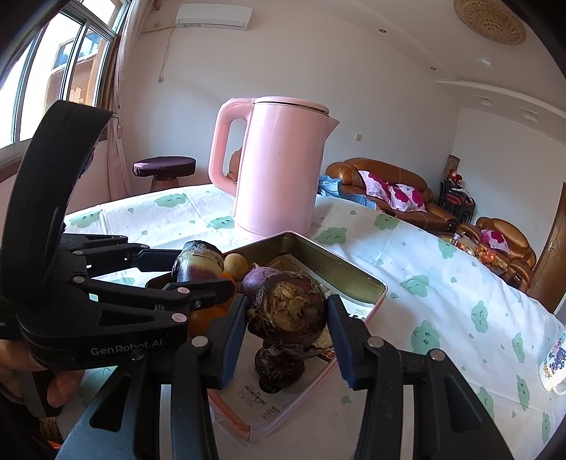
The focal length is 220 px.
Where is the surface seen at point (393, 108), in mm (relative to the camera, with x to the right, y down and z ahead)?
(1599, -2018, 2475)

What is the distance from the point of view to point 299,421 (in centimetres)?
12.2

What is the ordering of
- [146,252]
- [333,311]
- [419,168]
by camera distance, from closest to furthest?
[333,311] < [146,252] < [419,168]

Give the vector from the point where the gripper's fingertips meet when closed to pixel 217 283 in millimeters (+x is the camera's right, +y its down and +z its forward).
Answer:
(-46, -10, 9)

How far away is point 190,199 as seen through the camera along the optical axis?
0.40m

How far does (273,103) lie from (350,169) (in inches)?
93.88

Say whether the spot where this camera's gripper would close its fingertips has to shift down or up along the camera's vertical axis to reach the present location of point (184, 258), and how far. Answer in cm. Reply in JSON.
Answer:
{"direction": "up", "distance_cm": 2.6}

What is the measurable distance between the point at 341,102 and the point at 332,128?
261.5 centimetres

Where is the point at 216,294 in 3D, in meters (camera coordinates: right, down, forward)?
(-0.046, 0.034, 0.137)

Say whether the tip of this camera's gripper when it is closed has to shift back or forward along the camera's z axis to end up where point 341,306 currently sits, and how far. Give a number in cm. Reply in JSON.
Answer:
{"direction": "back", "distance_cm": 2.8}

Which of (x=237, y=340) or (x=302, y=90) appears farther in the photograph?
(x=302, y=90)

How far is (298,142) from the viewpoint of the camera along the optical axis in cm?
28.3

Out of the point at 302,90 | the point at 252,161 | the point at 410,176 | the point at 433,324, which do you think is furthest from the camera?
the point at 410,176

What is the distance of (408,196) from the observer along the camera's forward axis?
98.54 inches

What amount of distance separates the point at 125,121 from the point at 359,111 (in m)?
2.86

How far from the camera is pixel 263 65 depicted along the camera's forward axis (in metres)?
1.79

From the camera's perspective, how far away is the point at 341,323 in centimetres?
8.7

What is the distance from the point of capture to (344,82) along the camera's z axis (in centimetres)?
213.2

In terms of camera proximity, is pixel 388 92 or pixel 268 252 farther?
pixel 388 92

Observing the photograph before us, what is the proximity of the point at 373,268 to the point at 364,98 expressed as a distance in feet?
9.70

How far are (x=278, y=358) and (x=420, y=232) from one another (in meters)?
0.36

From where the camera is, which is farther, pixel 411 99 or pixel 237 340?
pixel 411 99

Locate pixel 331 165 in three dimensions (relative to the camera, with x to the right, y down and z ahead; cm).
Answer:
(58.9, -100.4, 261.6)

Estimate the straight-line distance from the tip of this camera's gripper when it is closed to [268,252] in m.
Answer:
0.15

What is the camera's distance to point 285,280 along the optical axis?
0.12 metres

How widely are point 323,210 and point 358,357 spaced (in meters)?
0.39

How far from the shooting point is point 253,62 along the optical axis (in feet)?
5.71
